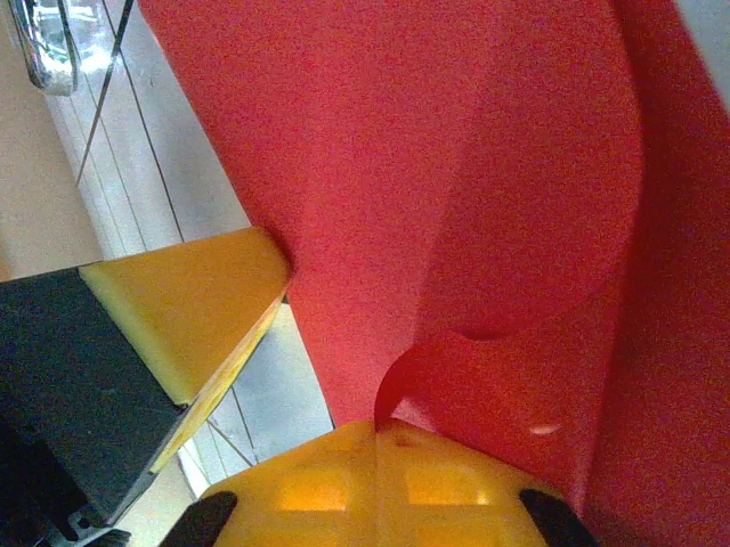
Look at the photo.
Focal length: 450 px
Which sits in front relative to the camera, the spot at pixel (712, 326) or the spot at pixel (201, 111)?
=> spot at pixel (712, 326)
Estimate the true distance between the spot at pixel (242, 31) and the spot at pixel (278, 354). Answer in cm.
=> 9.1
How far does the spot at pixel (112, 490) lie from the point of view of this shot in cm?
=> 9.6
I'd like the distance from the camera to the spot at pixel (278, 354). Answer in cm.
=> 14.3
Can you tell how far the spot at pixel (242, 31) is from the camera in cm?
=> 9.3
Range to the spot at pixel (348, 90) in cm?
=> 7.3
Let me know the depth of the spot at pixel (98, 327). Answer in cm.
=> 8.8
